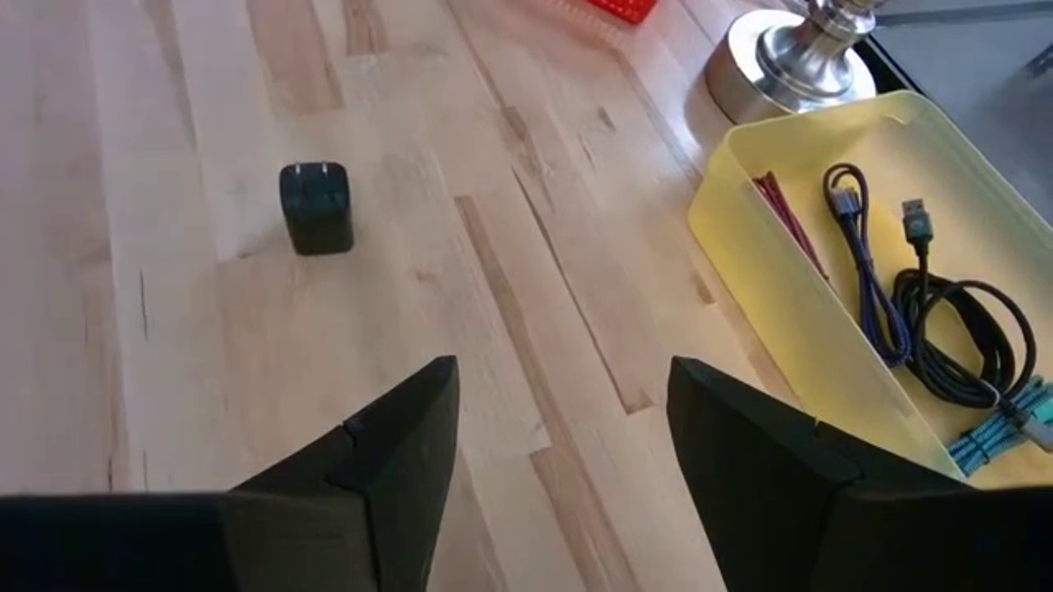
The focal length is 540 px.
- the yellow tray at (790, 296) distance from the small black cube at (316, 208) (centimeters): 24.8
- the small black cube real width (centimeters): 3.1
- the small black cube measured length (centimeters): 4.6
